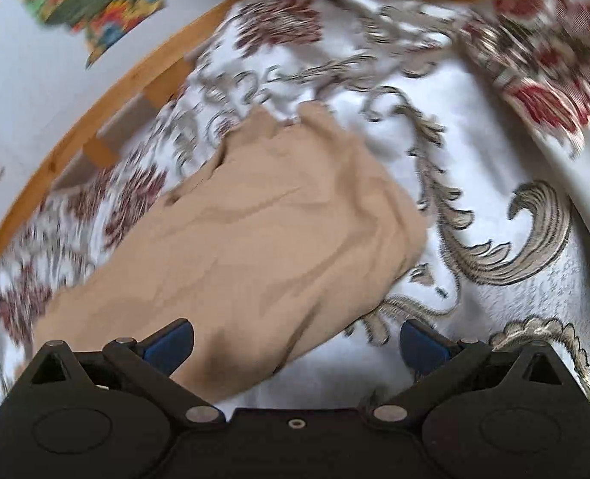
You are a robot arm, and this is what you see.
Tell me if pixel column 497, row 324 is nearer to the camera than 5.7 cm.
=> nope
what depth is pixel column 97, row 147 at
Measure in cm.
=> 60.1
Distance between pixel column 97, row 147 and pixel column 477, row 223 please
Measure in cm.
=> 73.2
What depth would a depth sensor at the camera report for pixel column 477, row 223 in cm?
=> 13.7
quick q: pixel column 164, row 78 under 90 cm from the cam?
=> yep
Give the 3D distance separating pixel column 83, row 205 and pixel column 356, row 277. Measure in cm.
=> 65.5
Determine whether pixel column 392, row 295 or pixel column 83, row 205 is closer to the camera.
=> pixel column 392, row 295
